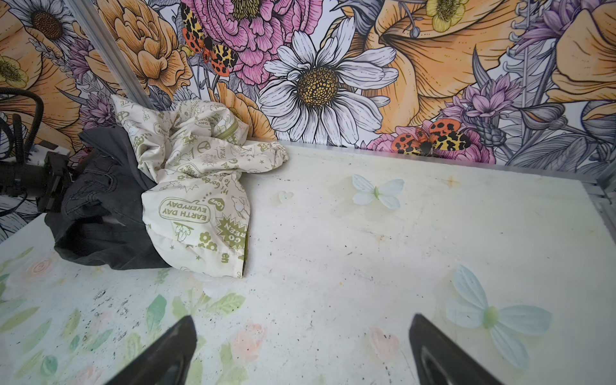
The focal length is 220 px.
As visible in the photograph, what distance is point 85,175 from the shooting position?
432 mm

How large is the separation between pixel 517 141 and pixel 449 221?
0.748 ft

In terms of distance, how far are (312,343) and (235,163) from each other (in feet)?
1.10

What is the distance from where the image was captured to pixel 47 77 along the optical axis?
54.7 cm

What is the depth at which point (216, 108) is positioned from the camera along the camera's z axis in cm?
52.4

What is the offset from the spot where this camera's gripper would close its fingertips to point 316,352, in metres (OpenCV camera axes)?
(0.019, 0.126, 0.178)

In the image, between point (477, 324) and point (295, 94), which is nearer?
point (477, 324)

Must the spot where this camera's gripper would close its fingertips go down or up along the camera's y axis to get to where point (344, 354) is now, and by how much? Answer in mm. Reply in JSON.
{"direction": "down", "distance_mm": 125}

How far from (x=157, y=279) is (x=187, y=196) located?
0.14 m

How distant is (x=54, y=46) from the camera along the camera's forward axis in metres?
0.55

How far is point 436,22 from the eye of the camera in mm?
351

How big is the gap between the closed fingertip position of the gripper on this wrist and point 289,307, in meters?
0.24

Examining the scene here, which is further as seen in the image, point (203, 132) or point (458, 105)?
point (203, 132)

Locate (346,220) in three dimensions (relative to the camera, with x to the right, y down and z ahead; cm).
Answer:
(8.1, 3.1, 39.7)

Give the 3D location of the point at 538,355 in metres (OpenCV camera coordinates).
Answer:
(0.268, 0.160, 0.243)

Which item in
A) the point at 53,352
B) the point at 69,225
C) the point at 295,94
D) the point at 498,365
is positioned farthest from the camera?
the point at 295,94

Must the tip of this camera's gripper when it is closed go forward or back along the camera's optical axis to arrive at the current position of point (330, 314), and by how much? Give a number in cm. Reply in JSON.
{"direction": "forward", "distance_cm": 20.5}

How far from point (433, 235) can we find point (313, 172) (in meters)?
0.26

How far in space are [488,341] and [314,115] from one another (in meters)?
0.50

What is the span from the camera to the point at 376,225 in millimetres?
381

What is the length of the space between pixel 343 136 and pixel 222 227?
0.37 metres

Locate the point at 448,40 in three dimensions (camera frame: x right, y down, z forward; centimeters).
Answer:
(24.4, -25.4, 36.0)

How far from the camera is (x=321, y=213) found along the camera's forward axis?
415 mm

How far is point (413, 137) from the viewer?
0.49 metres

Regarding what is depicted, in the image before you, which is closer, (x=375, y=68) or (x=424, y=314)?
(x=424, y=314)

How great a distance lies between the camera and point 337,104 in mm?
505

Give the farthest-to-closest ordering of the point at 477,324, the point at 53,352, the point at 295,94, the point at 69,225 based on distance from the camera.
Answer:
the point at 295,94 > the point at 69,225 > the point at 53,352 > the point at 477,324
